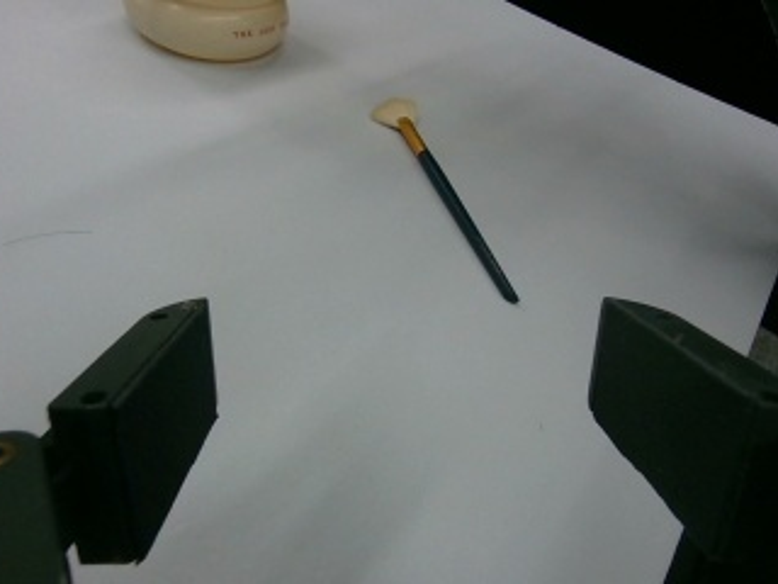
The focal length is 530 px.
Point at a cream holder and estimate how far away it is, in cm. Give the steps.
Pixel: (210, 30)
Edge pixels: (139, 30), (283, 30)
Apparent size = 283 − 139 = 144 px
Real size ≈ 8.5 cm
Distance = focal length × real size / apparent size = 530 × 8.5 / 144 = 31.3 cm
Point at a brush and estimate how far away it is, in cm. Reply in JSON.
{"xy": [395, 113], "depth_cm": 31.9}
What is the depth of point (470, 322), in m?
0.224
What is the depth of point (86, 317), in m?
0.184
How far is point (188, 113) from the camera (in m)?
0.282
